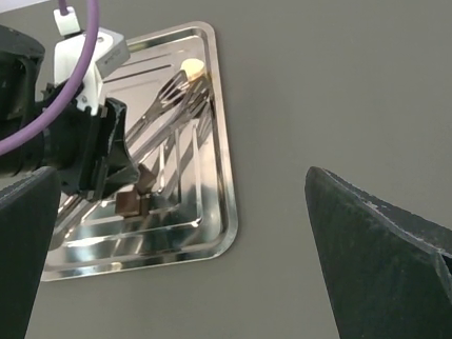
Question: Would the gripper still be short of the tray at (190, 223) after advancing 6cm in the direction it points?
Answer: yes

Question: Q: lateral offset of the tray at (190, 223) from the end effector's fingertips.
Answer: From here, 0.2cm to the right.

